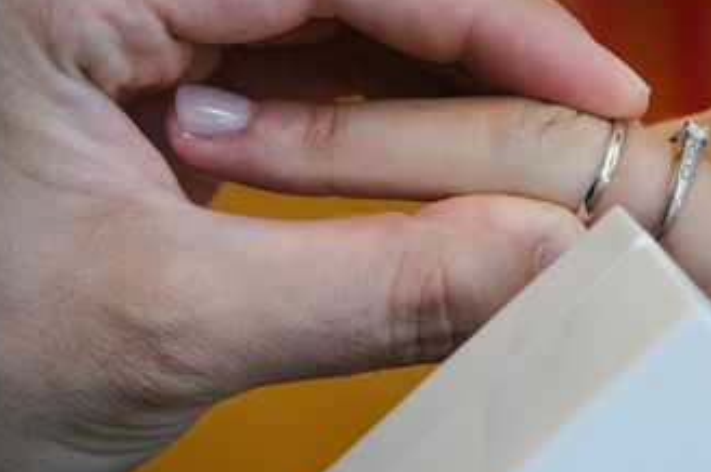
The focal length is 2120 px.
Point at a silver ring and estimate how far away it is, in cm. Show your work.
Pixel: (681, 174)
Endpoints: (662, 239), (696, 122)
Size in the image = √((696 - 662)² + (239 - 122)²) = 122 px
Physical size ≈ 1.9 cm
Distance = focal length × physical size / size in the image = 2120 × 1.9 / 122 = 33.0 cm
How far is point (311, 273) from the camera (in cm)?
30.2
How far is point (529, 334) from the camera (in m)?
0.275
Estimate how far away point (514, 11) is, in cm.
31.7
